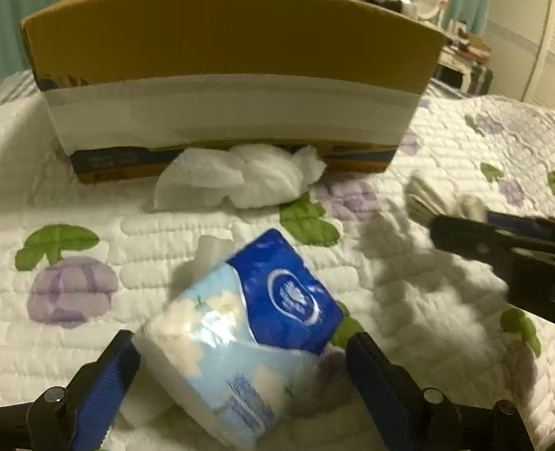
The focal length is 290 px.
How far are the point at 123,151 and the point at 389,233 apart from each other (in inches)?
6.10

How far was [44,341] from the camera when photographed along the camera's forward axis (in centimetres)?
8.8

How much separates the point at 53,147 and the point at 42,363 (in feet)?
0.49

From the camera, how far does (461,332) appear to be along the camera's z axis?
0.13 meters

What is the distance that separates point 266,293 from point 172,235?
0.06 metres

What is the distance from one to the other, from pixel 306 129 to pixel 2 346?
7.31 inches

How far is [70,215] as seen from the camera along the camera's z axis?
0.428ft

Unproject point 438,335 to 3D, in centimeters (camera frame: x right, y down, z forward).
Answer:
(8.5, 5.3, 12.7)

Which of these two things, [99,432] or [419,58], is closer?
[99,432]

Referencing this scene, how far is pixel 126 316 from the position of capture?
10.7 centimetres

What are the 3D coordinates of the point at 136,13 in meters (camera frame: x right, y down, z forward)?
(-0.051, -0.087, 0.084)

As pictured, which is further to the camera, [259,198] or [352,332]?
[259,198]

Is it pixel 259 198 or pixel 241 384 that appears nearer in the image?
pixel 241 384

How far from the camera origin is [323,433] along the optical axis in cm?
9.3

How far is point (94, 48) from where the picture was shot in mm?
89

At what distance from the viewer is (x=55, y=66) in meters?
0.09

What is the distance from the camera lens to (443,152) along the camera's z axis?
24.2 cm
